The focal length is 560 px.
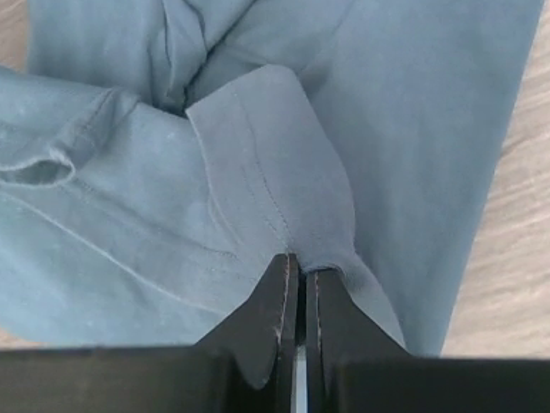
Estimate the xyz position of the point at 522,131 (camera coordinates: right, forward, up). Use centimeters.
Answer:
(11.4, 24.8, 3.4)

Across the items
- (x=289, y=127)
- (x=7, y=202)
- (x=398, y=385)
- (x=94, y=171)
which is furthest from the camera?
(x=7, y=202)

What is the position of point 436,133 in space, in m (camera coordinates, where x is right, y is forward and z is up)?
(0.077, 0.259, 0.035)

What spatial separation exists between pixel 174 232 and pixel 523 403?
0.672 feet

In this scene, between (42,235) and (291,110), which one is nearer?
(291,110)

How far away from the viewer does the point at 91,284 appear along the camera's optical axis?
0.264 m

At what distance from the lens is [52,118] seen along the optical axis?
0.765 feet

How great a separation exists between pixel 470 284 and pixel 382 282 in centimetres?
4.3

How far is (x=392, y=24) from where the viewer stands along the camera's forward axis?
0.260 meters

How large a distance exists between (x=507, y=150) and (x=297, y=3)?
0.405ft

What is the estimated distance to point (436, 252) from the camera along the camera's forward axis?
10.39 inches

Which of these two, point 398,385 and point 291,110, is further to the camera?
point 291,110

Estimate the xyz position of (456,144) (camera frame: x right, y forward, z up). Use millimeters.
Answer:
(86, 257, 29)

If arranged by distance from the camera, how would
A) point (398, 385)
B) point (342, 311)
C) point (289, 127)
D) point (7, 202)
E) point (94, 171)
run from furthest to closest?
point (7, 202), point (94, 171), point (289, 127), point (342, 311), point (398, 385)

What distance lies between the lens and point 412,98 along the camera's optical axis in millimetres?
261

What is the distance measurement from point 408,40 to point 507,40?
4.5 centimetres

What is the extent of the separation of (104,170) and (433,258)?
15.5 centimetres

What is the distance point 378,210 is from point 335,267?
13.4 cm

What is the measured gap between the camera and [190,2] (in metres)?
0.269

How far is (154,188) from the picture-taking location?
0.233 m

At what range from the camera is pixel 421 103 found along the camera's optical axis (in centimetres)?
26.0

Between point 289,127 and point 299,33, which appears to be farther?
point 299,33

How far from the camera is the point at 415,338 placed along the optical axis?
0.884 feet
